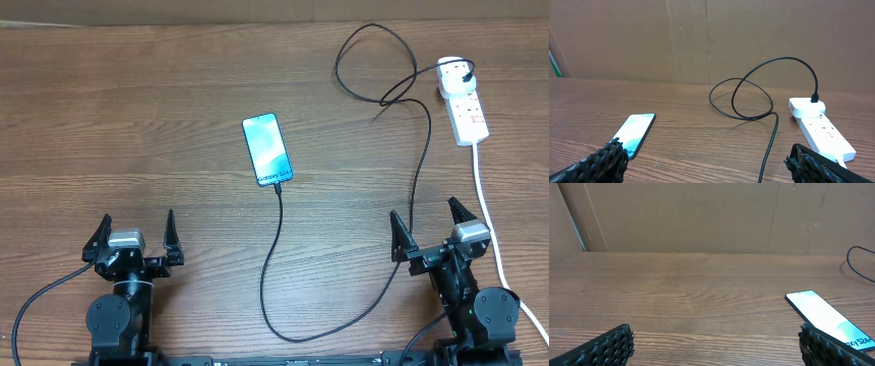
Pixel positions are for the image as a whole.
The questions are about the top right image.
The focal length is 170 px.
Estimate how much forward motion is left before the fingertips draw level with the phone at (x=632, y=133). Measure in millimeters. Answer: approximately 240 millimeters
Estimate how much forward motion is left before the fingertips draw level with the socket at (x=821, y=133). Measure in millimeters. Answer: approximately 195 millimeters
sideways offset the socket at (x=821, y=133) vs gripper
Measure in millimeters. Answer: 221 millimeters to the right
